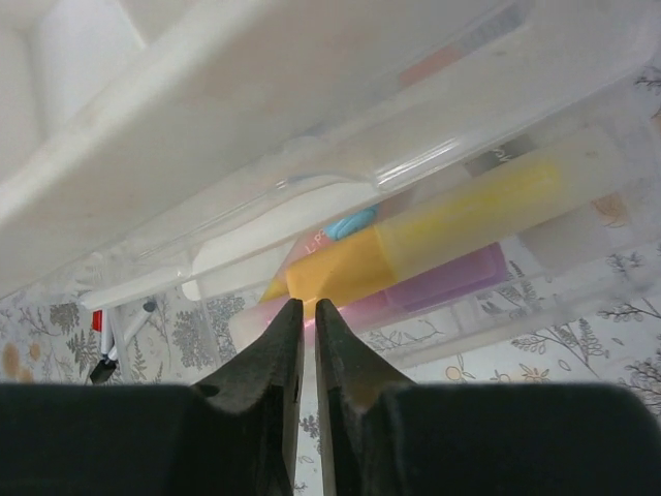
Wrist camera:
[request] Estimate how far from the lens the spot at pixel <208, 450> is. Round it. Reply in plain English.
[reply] The range from the camera to the spot at pixel <208, 450> is 0.04 m.
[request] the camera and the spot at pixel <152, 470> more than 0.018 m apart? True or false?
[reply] true
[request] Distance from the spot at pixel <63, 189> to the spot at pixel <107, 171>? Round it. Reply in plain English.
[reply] Measured point to point, the spot at pixel <107, 171> and the spot at pixel <63, 189> are 0.01 m apart.
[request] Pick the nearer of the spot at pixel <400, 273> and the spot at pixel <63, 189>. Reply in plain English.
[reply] When the spot at pixel <400, 273> and the spot at pixel <63, 189> are compared by distance to the camera, the closer is the spot at pixel <63, 189>.
